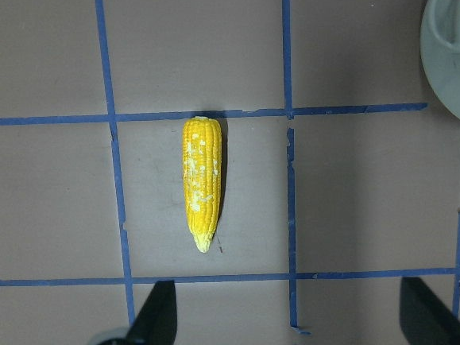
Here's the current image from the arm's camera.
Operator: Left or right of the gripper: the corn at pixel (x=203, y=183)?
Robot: Left.
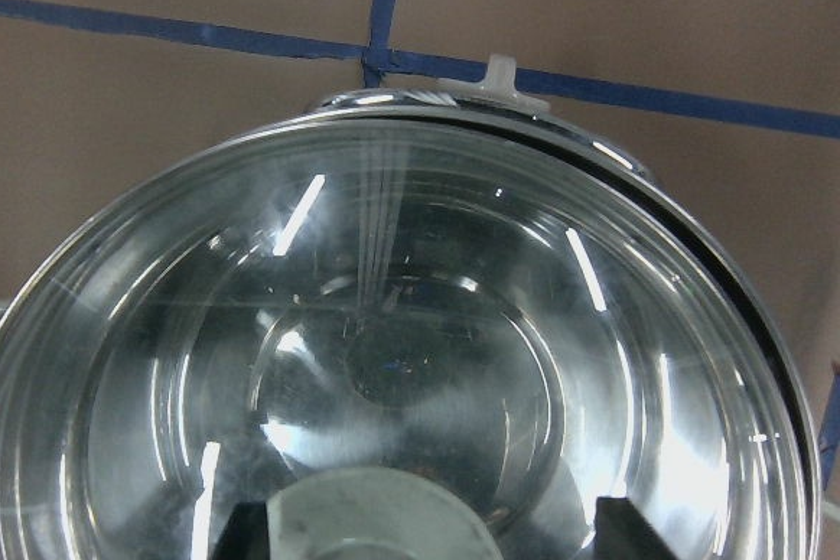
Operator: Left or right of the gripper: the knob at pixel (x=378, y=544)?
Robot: Left.
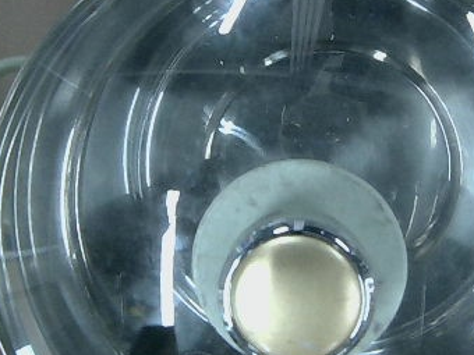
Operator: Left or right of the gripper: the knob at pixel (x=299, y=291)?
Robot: Left.
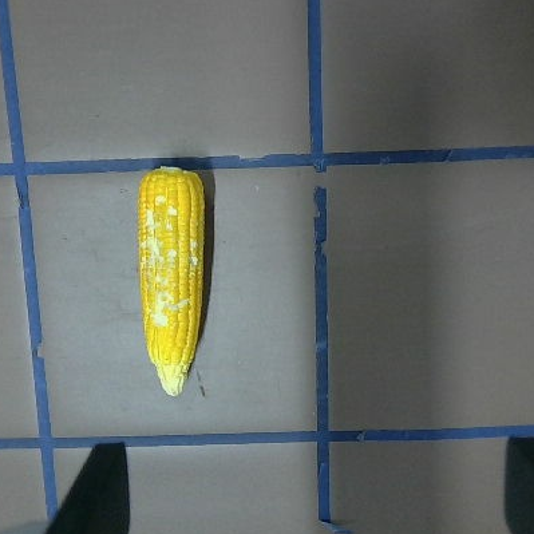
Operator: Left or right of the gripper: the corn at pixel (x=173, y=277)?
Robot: Left.
